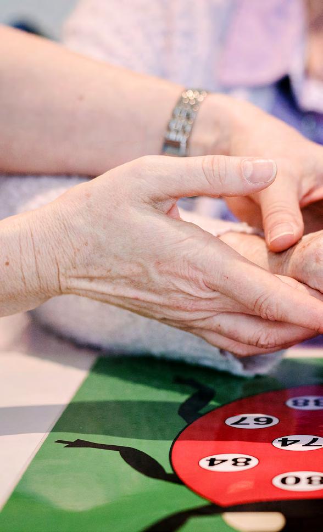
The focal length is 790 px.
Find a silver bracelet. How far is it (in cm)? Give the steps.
Location: (182, 123)
Edge pixels: (171, 155), (195, 89)
Size in the image = √((195 - 171)² + (155 - 89)²) = 70 px
Real size ≈ 4.8 cm
Depth = focal length × real size / size in the image = 790 × 4.8 / 70 = 54.2 cm
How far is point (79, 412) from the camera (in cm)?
43.0
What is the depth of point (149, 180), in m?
0.395
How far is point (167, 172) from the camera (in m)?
0.393
